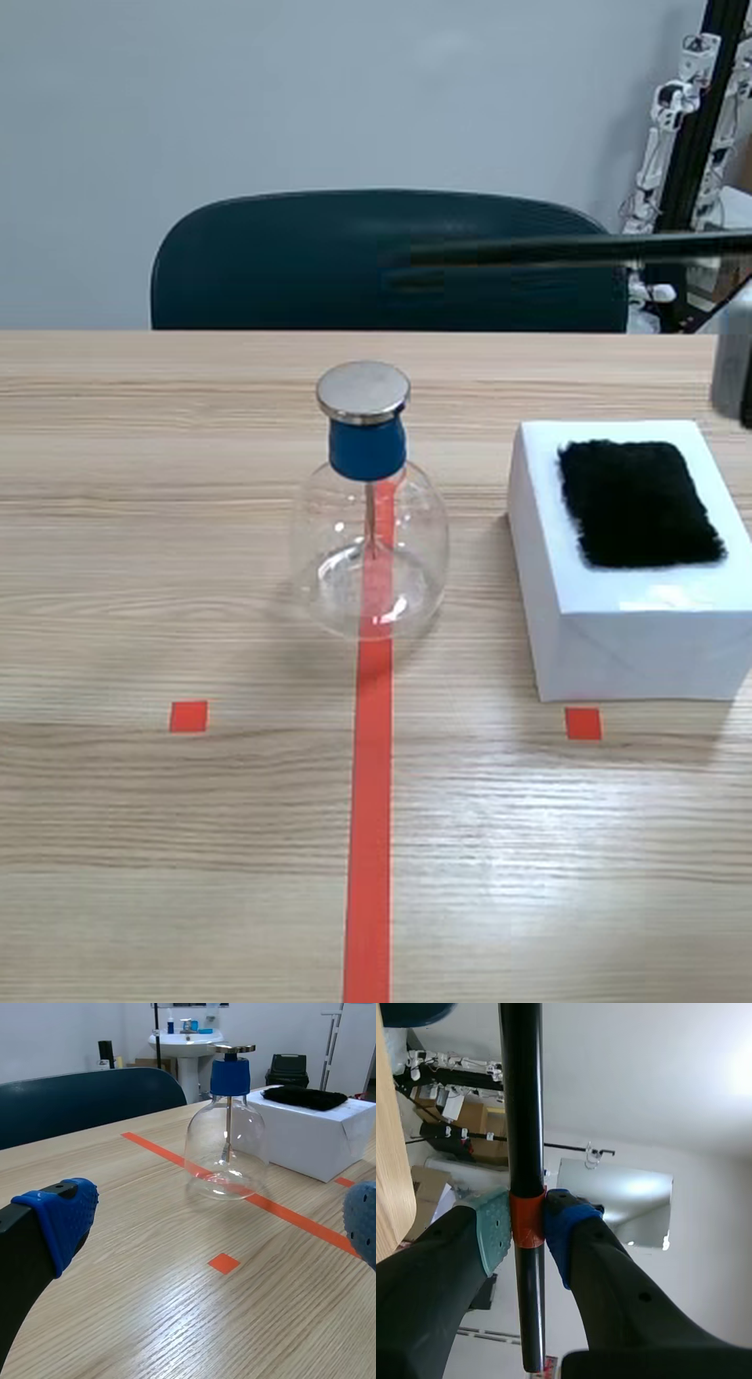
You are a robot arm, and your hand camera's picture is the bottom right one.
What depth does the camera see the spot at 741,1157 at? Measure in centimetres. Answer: 250.3 cm
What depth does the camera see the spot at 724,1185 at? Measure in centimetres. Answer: 253.1 cm
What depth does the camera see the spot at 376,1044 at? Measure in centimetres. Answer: 36.2 cm
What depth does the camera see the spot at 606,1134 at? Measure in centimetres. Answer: 239.5 cm
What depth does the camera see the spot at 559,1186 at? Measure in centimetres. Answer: 247.1 cm
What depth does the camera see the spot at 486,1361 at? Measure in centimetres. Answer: 228.7 cm
